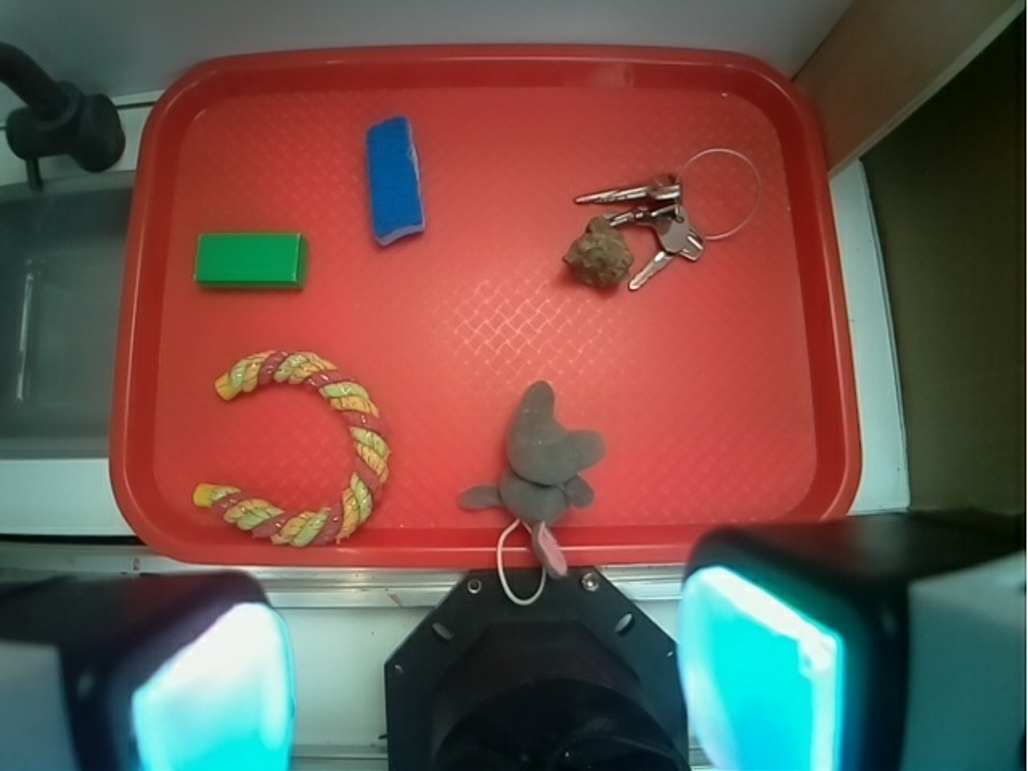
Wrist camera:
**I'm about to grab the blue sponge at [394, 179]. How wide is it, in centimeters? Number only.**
2.9

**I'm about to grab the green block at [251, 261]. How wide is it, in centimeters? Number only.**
3.1

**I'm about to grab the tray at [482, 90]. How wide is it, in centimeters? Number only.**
40.3

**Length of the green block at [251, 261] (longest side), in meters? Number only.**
0.063

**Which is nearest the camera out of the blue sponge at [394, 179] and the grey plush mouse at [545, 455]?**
grey plush mouse

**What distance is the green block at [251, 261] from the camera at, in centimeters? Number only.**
28.8

